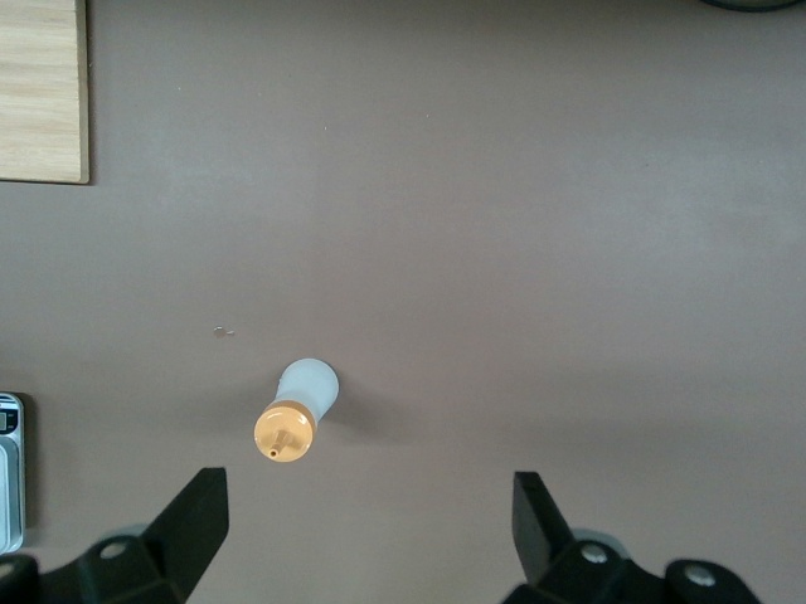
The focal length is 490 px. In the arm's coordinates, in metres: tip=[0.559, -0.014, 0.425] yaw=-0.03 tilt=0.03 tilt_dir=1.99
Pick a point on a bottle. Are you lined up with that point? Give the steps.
Bottle: at (301, 408)
Where the gripper would land: (399, 323)
Error right in the picture ~ -0.088 m
Error up in the picture ~ -0.060 m
Picture right, in the arm's axes = (cos(yaw), sin(yaw)) = (cos(-0.03), sin(-0.03)) = (1.000, -0.030)
Picture up, in the arm's axes = (-sin(yaw), cos(yaw)) = (0.030, 1.000)
Move = error right * picture right + error up * picture up = -0.088 * (1.000, -0.030) + (-0.060) * (0.030, 1.000) = (-0.090, -0.057) m
New position = tip + move = (0.559, -0.014) + (-0.090, -0.057) = (0.469, -0.071) m
Length of the move = sqrt((-0.090)**2 + (-0.057)**2) = 0.107 m
Lined up (within 0.02 m)? 0.107 >= 0.02, so no
